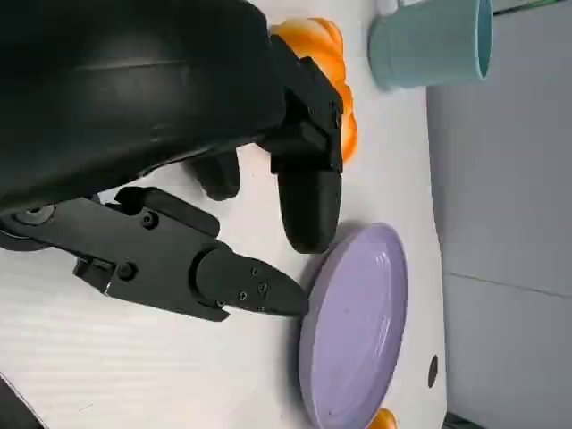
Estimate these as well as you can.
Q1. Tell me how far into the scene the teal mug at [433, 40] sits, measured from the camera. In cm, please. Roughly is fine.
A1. 27 centimeters

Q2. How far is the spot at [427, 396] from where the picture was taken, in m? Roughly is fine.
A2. 0.58 meters

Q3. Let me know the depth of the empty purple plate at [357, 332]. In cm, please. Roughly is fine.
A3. 34 centimeters

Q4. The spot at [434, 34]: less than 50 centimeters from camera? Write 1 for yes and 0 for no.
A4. 1

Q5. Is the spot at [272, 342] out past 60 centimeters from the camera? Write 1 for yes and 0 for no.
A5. 0

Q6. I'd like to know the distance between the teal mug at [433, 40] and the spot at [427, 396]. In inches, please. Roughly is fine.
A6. 22 inches

